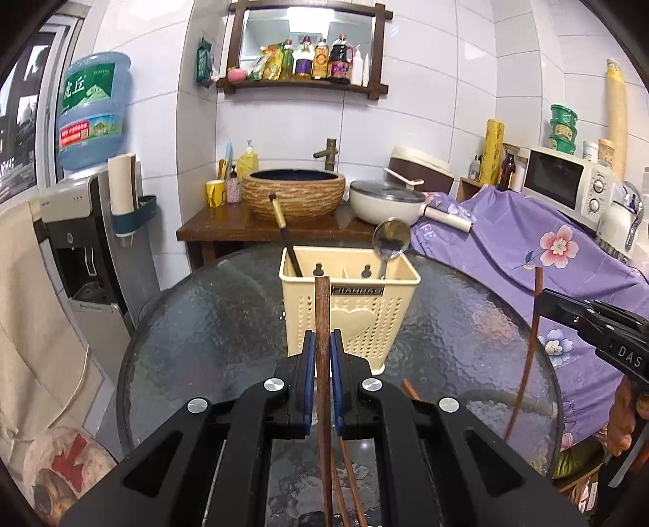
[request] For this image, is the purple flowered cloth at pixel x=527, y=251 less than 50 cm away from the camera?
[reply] No.
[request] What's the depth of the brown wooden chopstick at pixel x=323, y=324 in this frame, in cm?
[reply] 13.0 cm.
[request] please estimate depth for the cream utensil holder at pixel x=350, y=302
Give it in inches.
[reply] 9.8 in.
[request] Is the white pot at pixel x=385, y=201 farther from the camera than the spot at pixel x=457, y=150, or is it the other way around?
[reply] The spot at pixel x=457, y=150.
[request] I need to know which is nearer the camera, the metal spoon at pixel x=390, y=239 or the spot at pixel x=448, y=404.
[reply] The spot at pixel x=448, y=404.
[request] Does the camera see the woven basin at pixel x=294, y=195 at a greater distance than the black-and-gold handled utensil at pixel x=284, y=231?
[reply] Yes.
